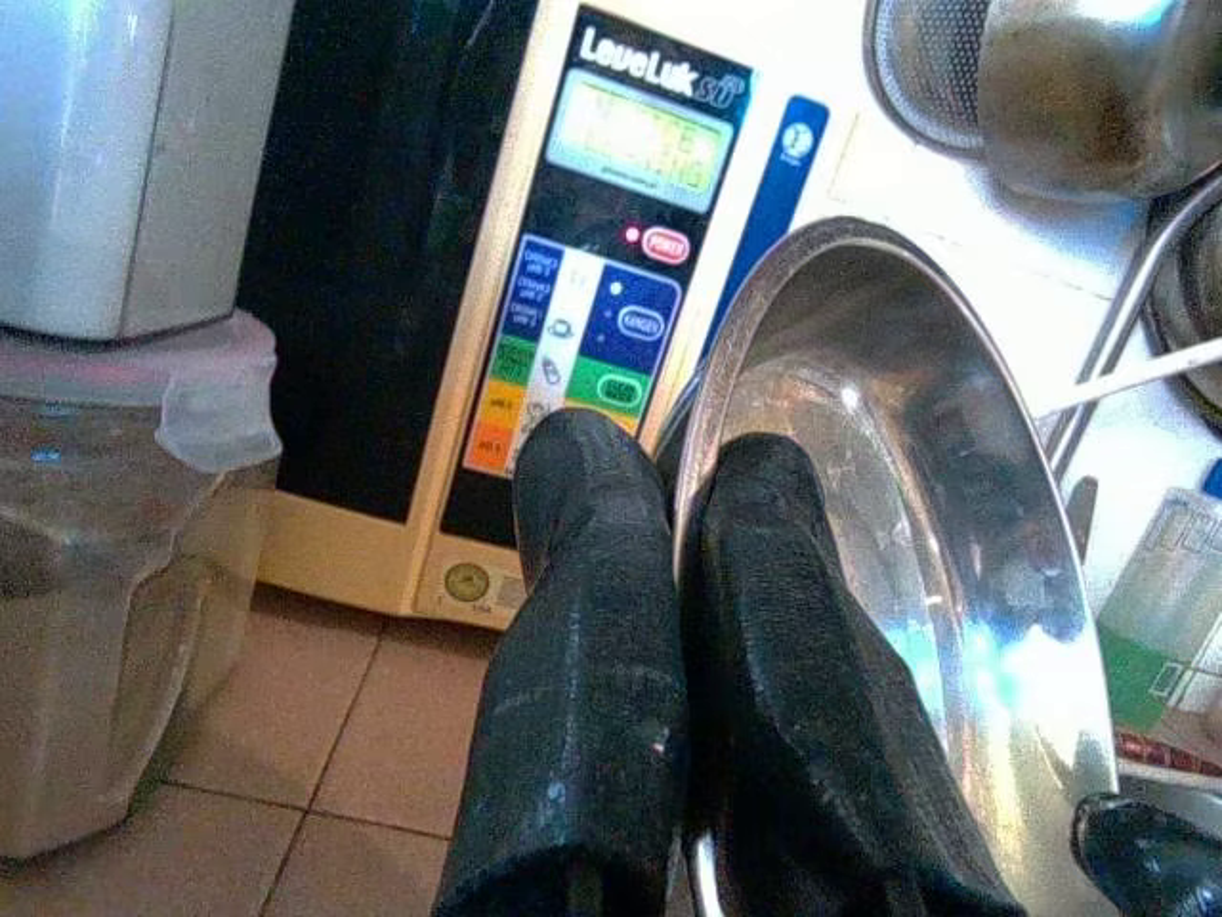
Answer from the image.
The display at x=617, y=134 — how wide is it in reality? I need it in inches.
1.4 in
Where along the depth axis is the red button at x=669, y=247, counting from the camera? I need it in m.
0.313 m
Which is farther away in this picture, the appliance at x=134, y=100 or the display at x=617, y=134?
the display
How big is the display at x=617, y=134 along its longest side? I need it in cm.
6.7 cm
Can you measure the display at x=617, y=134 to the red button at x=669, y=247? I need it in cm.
4.7 cm
